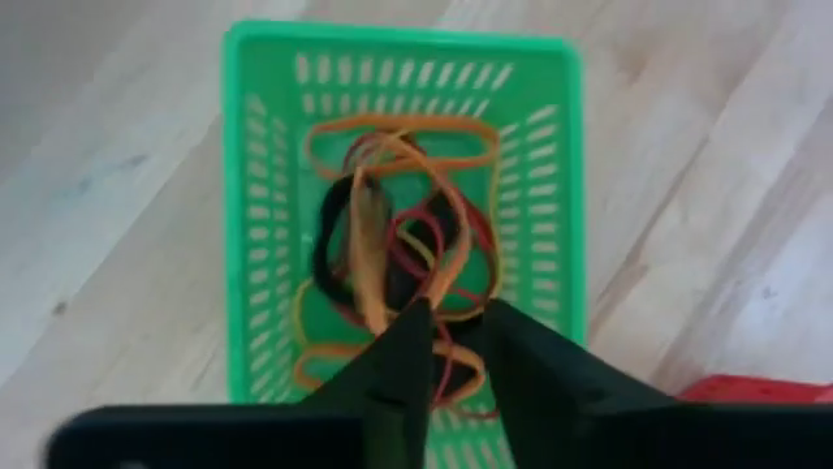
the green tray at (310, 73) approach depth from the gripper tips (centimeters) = 6
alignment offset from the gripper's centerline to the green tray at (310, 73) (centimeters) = 5 left, then 6 up
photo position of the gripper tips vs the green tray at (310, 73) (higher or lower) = lower
